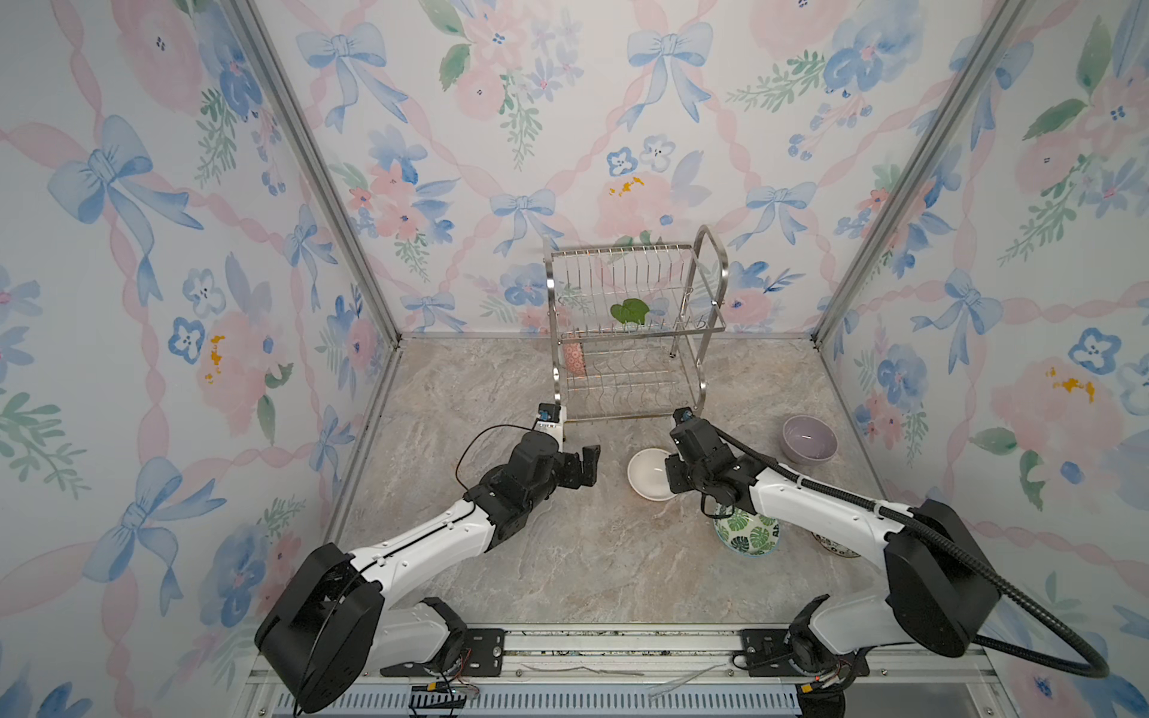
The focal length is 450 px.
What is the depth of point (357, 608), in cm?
41.5
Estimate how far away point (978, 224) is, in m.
0.789
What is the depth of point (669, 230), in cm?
103.0
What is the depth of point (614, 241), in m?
1.055
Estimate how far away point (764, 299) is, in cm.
118.9
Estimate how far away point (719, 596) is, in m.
0.816
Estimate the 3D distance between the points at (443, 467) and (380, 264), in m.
0.523
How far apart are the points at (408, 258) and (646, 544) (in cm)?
84.6
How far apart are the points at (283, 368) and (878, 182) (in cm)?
123.9
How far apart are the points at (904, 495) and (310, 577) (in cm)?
108.1
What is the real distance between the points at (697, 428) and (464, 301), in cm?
75.1
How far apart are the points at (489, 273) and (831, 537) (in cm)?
91.0
